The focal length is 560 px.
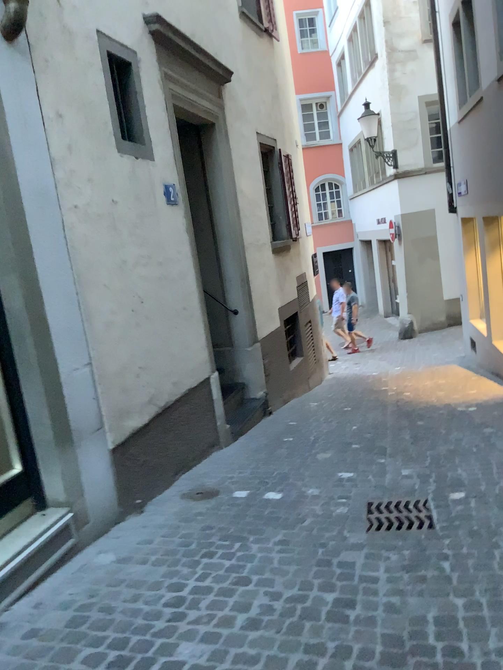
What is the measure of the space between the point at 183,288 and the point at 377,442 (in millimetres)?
2112

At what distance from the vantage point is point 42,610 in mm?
2406

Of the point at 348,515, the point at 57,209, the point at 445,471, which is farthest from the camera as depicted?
the point at 445,471

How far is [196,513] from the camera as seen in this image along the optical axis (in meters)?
3.39

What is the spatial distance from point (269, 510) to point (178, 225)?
7.77 feet

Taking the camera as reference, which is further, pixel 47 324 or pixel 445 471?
pixel 445 471

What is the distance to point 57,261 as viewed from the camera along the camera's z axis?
3.02 meters

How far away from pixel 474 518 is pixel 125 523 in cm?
198

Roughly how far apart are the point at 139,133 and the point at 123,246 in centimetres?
97

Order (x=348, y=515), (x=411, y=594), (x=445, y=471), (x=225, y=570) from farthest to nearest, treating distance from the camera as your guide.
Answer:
(x=445, y=471)
(x=348, y=515)
(x=225, y=570)
(x=411, y=594)

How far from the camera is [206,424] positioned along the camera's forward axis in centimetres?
473

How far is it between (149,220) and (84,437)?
67.1 inches

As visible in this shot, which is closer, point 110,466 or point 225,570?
point 225,570

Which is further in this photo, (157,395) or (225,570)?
(157,395)

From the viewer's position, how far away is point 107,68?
3.76 metres

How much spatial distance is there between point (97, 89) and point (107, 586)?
2.91 metres

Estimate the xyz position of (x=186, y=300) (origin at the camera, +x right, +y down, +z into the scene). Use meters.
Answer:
(-0.53, -0.22, 4.61)

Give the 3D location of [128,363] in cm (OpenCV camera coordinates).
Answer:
(-80, 24, 366)

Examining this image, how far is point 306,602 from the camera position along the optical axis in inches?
92.7

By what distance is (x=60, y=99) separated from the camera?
316cm

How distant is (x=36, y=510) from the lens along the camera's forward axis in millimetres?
2895

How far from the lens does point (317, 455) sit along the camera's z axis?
454 centimetres

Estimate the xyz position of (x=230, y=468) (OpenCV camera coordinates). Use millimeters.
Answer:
(-151, 1082, 4277)
